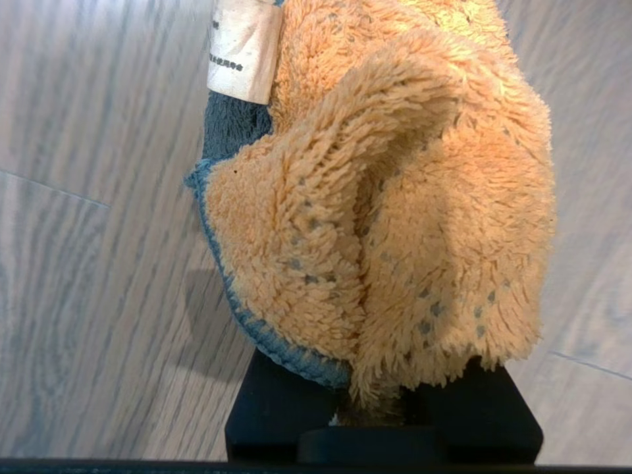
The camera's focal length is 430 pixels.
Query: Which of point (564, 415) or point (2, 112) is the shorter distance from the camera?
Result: Point (2, 112).
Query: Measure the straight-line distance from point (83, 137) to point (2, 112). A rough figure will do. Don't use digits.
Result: Four centimetres.
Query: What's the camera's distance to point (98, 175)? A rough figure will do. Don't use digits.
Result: Twenty centimetres.
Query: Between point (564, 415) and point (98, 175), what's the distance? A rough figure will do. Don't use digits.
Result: Thirty centimetres.
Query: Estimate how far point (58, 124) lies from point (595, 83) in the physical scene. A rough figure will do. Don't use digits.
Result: Twenty-six centimetres.
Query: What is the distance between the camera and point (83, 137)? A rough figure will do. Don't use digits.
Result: Twenty centimetres.
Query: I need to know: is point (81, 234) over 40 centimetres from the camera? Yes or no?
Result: No.
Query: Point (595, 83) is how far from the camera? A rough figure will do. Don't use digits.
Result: Twenty-one centimetres.
